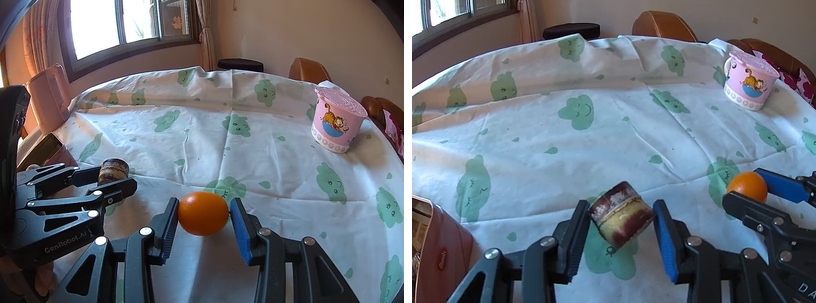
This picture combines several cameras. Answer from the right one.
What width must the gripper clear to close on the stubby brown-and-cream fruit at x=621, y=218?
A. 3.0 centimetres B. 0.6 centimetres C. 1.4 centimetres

A.

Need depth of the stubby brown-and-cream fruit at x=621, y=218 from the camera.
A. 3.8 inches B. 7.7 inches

A.

